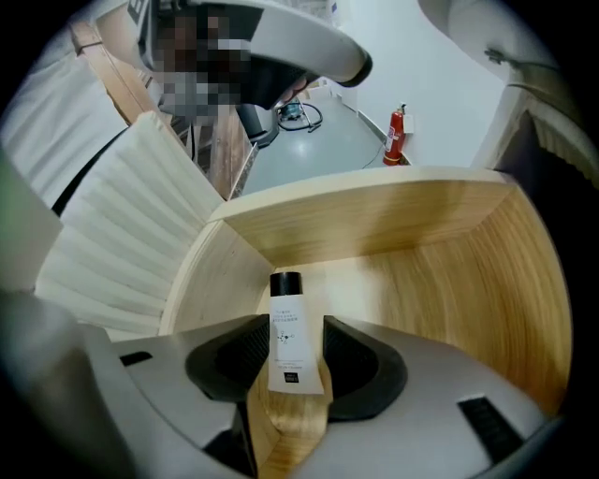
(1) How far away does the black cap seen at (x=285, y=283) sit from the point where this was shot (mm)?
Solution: 108 mm
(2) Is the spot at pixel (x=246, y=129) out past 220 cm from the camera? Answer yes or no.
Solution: No
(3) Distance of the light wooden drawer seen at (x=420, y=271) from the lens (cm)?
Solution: 12.6 cm
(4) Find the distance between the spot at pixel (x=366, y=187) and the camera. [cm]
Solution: 7.2 cm
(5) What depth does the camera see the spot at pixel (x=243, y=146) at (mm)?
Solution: 1109 mm
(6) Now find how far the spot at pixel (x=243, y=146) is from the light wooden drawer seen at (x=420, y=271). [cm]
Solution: 151.8 cm
